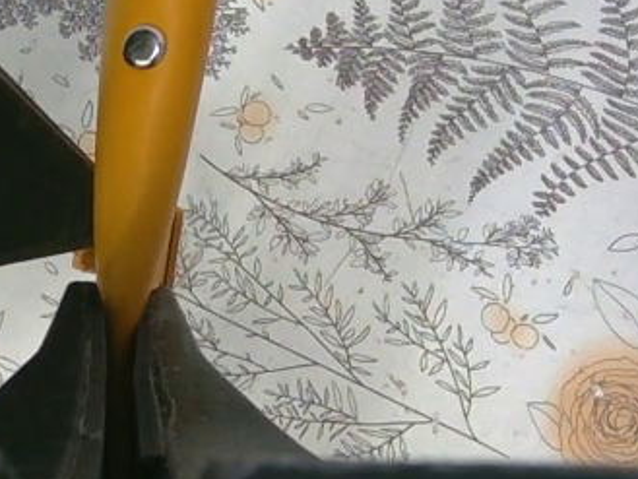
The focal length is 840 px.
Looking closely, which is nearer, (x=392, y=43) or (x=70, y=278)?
(x=70, y=278)

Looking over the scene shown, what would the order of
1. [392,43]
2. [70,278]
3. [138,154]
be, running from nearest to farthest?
1. [138,154]
2. [70,278]
3. [392,43]

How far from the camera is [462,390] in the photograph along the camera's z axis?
287 mm

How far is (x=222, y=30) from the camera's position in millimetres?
309

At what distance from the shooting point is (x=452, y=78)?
0.310 meters

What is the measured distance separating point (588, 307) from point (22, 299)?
0.616 ft

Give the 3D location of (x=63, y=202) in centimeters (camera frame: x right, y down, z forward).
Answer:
(-4.7, -0.7, 14.8)

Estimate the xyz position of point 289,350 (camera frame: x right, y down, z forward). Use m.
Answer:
(-0.011, 0.037, 0.286)

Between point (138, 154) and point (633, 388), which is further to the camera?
point (633, 388)

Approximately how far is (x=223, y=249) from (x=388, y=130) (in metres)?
0.071

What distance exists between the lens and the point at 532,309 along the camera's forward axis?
295 mm

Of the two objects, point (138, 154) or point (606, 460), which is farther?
point (606, 460)

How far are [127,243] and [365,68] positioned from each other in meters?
0.203

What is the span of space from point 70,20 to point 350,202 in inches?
4.93

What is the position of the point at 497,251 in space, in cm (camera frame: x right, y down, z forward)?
(5.7, 0.3, 29.8)

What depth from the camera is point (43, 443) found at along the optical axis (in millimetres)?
76

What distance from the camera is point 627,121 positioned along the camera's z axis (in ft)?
1.020

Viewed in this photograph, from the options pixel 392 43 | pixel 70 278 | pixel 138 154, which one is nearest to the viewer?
pixel 138 154

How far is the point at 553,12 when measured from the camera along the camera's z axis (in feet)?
1.044

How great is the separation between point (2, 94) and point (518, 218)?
20.9 cm

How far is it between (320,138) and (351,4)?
53 millimetres

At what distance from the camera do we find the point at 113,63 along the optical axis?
0.119 m

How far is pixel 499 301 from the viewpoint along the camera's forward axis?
294 mm
